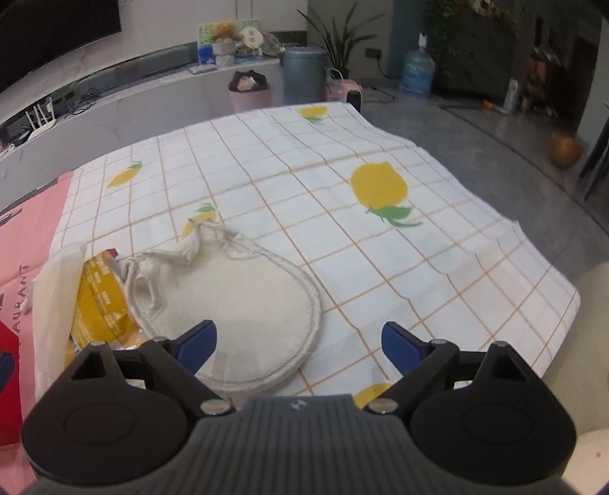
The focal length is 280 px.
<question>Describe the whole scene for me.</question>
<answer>A black two-fingered gripper with blue pads is held over a table covered by a patterned cloth, with a cream drawstring pouch and a yellow package on the left. Behind the table is a low ledge holding bins, a potted plant and some small items. A grey tiled floor and a large water bottle are visible toward the back right.</answer>
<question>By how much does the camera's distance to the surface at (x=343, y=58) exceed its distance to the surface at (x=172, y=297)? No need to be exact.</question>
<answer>Approximately 1.3 meters.</answer>
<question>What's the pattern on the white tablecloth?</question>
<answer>A grid of thin orange-brown lines with yellow lemons and green leaves.</answer>
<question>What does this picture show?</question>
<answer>It shows a gripper's view of a cloth-covered table in a room, with a cream fabric pouch and a yellow package lying on it.</answer>
